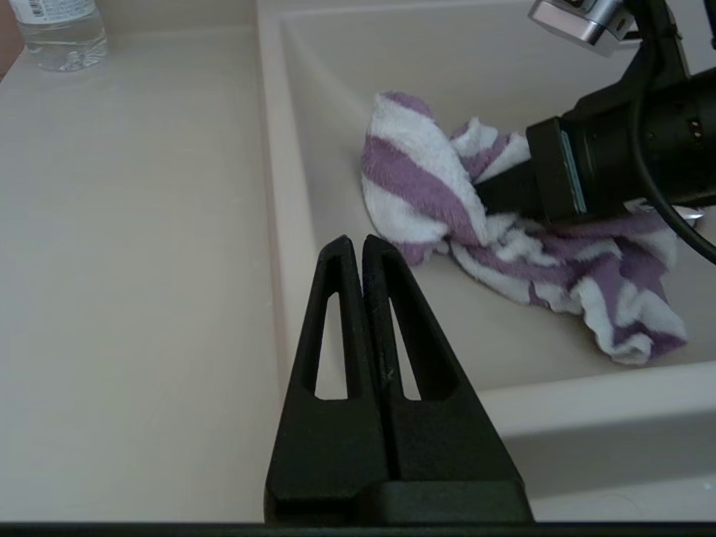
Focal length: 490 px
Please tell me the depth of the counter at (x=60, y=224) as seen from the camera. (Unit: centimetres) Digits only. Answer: 27.9
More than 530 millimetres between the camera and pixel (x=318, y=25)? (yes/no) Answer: No.
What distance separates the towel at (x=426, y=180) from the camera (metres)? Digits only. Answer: 0.299
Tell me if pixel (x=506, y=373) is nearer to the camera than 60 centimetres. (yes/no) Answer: Yes.
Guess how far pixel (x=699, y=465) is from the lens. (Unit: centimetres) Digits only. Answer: 20.0
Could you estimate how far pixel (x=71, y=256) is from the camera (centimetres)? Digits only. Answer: 26.3
